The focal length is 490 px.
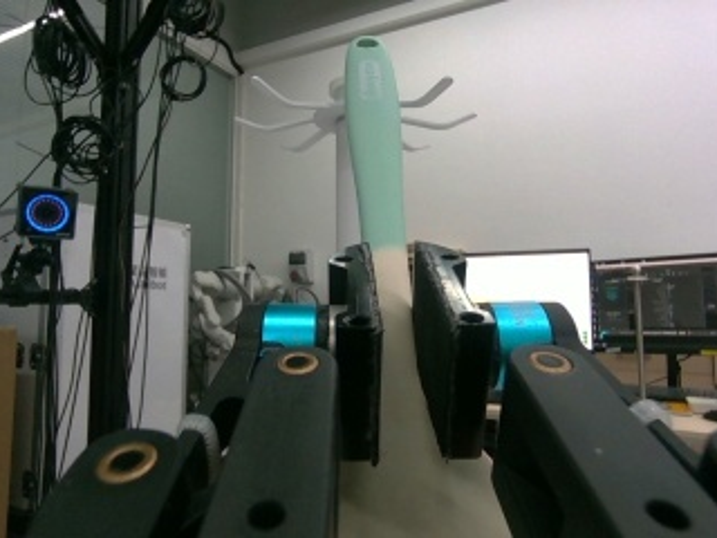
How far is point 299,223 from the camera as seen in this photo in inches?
140.79

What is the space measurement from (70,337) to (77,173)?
0.741 meters

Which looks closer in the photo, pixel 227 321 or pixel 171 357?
pixel 171 357

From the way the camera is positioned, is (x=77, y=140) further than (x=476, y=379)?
Yes

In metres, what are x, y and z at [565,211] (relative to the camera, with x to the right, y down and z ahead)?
(1.178, -0.326, 2.809)

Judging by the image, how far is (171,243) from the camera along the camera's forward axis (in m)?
2.460

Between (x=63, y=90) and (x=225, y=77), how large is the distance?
8.744ft

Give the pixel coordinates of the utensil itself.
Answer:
[375, 124]

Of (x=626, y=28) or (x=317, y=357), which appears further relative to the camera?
(x=626, y=28)

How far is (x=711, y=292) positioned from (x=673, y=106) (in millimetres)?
1487

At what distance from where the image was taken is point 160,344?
92.60 inches

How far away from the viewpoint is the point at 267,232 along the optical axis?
12.161 feet

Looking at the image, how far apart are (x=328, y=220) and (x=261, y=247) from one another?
2.038 ft

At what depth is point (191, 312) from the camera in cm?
280.6

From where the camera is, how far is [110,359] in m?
1.344

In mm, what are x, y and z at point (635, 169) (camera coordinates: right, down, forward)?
(1483, -536, 2651)

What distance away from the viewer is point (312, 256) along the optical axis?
3511 millimetres

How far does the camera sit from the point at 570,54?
2.844 metres
